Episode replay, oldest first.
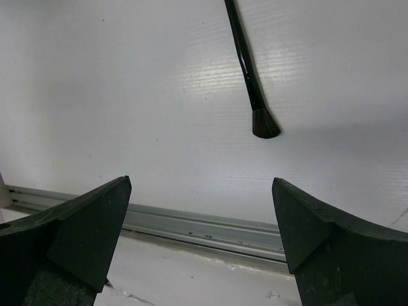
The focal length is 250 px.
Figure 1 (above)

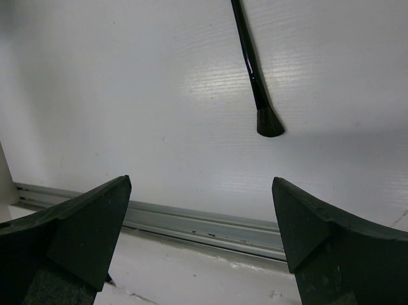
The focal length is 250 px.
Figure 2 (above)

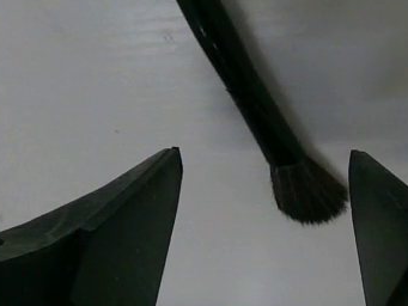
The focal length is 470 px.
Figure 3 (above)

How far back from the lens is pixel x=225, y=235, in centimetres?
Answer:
approximately 22.2 centimetres
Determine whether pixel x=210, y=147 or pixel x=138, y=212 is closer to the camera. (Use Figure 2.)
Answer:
pixel x=210, y=147
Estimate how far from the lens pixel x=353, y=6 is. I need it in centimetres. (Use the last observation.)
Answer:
approximately 12.9 centimetres
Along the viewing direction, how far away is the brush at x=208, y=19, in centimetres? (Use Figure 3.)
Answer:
approximately 13.6 centimetres
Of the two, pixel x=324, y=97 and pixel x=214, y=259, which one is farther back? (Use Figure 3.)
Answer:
pixel x=214, y=259
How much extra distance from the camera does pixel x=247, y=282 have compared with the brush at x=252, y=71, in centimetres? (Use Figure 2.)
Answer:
approximately 7.9 centimetres
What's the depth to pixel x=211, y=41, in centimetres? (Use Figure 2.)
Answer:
approximately 28.6 centimetres
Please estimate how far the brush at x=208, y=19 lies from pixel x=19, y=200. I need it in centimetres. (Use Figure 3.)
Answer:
approximately 14.4 centimetres
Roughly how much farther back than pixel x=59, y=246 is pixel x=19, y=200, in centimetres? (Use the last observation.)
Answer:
approximately 15.7 centimetres
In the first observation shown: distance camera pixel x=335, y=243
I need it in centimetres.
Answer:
approximately 7.4 centimetres
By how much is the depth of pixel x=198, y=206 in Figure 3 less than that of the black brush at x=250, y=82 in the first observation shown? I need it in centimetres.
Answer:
4.8 centimetres
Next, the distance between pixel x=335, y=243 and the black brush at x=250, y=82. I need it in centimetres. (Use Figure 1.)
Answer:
approximately 20.9 centimetres
